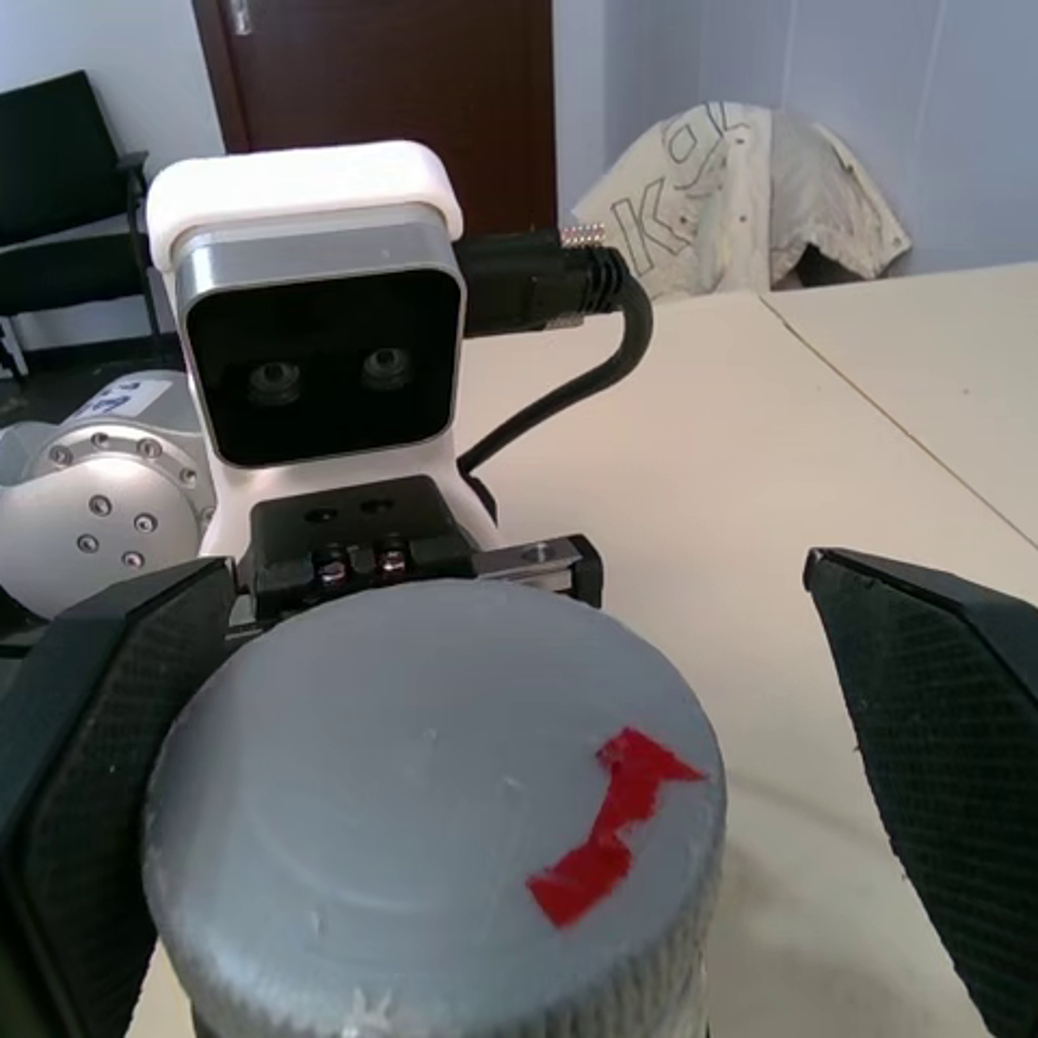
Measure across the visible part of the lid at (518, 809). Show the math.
Real size ≈ 4.7 cm
Endpoints: (148, 809), (725, 809)
Size in pixels = 725 − 148 = 577 px
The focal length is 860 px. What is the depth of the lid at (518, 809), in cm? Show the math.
Distance from the camera = focal length × real size / size in pixels = 860 × 4.7 / 577 = 7.0 cm
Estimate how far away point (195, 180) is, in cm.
12.2
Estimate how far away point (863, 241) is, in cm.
109.0
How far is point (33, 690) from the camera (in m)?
0.065
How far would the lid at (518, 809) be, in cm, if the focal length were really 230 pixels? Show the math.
Distance from the camera = focal length × real size / size in pixels = 230 × 4.7 / 577 = 1.9 cm
